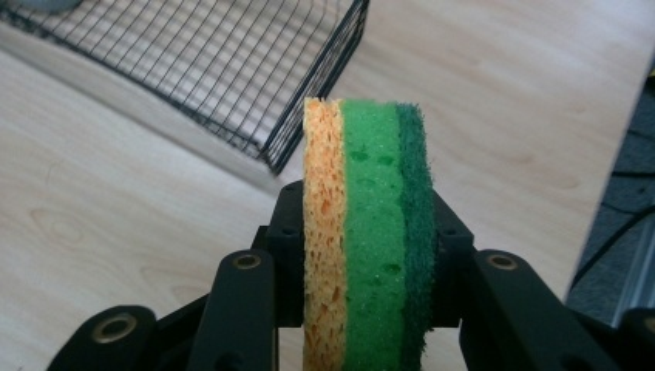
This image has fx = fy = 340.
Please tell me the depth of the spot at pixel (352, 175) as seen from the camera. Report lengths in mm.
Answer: 73 mm.
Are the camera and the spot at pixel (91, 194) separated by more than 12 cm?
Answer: Yes.
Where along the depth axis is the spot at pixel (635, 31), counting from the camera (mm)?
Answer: 303 mm.
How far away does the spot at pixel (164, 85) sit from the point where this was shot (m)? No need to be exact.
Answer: 0.28 m.
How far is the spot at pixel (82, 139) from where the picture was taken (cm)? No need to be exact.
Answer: 27 cm.
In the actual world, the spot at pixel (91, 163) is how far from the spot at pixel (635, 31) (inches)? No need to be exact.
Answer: 19 in.
